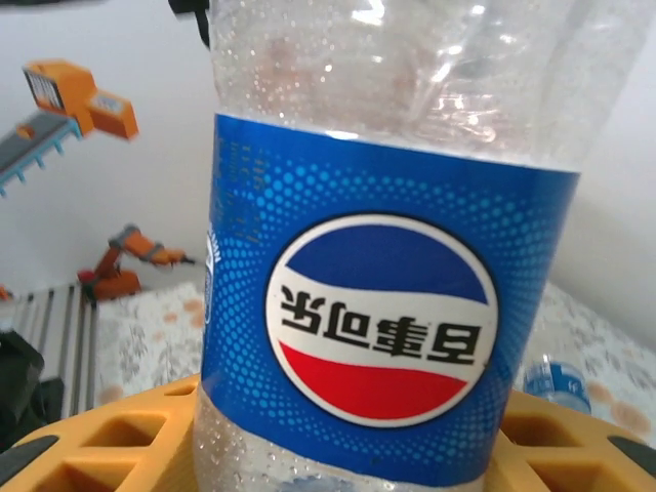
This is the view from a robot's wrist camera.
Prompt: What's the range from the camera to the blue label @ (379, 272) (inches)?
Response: ~1.8 in.

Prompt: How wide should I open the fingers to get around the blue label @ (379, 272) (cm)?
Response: ~4.4 cm.

